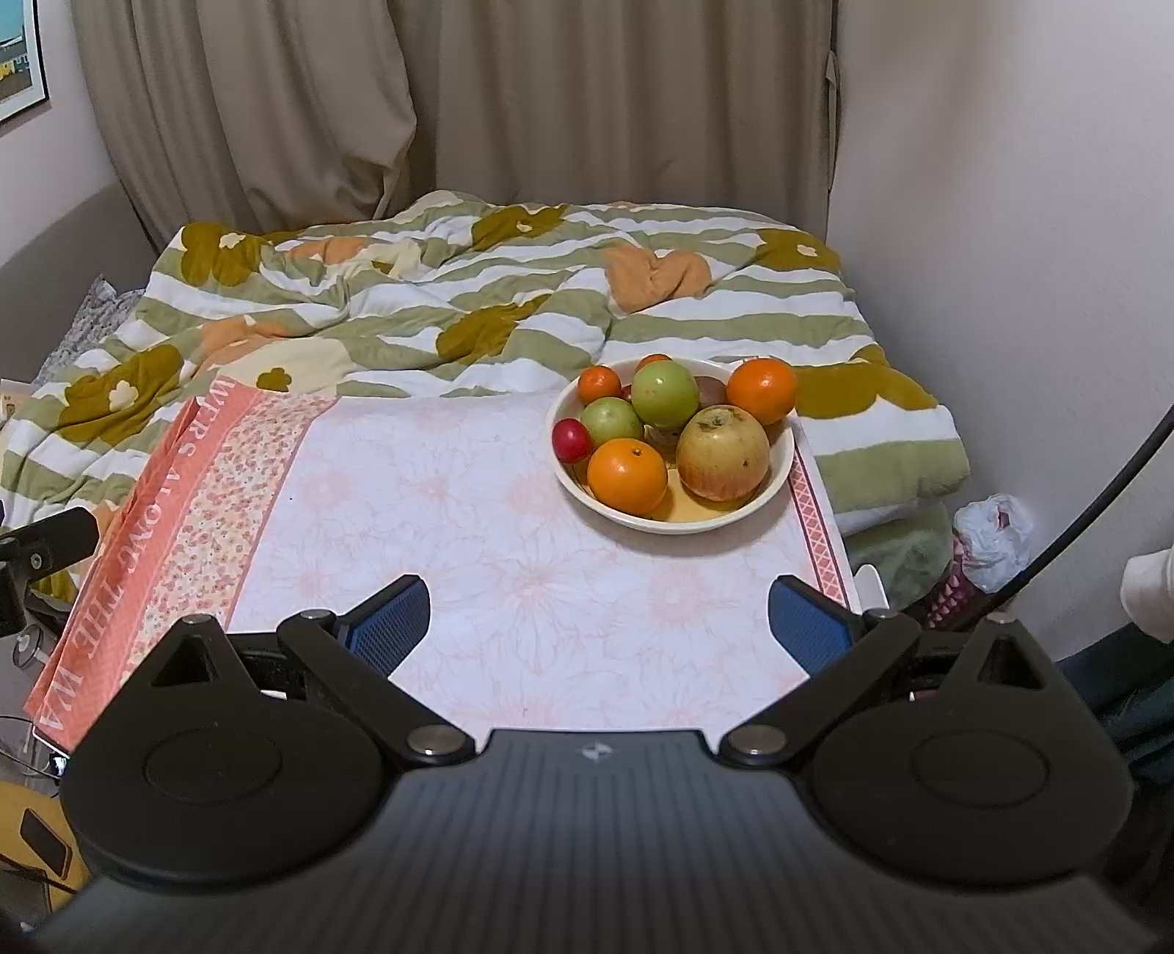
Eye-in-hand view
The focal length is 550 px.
Would the green apple at [666, 398] go between two walls 3.1 centimeters apart? Reply YES or NO. Answer: NO
Depth of the green apple at [666, 398] from the viewer in cm? Answer: 40.9
Between the plate and the white plastic bag at [992, 528], which is at greater depth? Answer: white plastic bag
Looking at this photo, what's the depth of the cloth at [569, 617] in cm? Answer: 36.0
What's the 3D distance the plate at [679, 518] to the white plastic bag at [992, 528] in cm? Answer: 62.1
